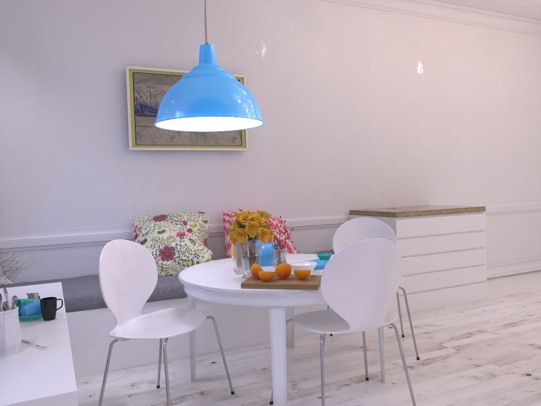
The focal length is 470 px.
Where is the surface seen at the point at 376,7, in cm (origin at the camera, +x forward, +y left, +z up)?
(456, -103, 191)

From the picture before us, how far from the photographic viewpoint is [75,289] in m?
2.90

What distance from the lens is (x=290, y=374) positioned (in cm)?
270

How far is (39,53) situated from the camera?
10.9ft

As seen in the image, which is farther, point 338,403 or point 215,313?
point 215,313

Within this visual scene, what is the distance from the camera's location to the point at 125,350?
2.88 metres

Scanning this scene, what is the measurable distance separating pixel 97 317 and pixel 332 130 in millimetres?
2625

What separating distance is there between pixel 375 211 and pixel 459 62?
217cm

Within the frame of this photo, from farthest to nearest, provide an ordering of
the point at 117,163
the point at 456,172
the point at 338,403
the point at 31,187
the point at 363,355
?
the point at 456,172
the point at 117,163
the point at 31,187
the point at 363,355
the point at 338,403

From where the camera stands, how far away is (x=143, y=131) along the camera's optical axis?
3.58 meters

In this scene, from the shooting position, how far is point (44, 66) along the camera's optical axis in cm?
334

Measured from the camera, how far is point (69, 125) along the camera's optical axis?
3410 mm

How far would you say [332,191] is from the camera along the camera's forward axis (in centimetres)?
439

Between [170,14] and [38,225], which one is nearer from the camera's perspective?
[38,225]

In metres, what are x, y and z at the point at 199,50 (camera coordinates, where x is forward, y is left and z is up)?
(2.40, 0.36, 0.78)

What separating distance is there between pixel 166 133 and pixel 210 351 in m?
1.67

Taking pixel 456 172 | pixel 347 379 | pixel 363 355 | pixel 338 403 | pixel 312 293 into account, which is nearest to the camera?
pixel 312 293

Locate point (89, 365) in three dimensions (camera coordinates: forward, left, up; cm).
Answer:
(279, 108, -96)

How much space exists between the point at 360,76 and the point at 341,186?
108 cm

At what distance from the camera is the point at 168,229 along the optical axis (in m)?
3.37

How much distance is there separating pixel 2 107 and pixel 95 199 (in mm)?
873

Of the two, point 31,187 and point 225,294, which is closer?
point 225,294

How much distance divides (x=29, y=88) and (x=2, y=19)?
48 centimetres
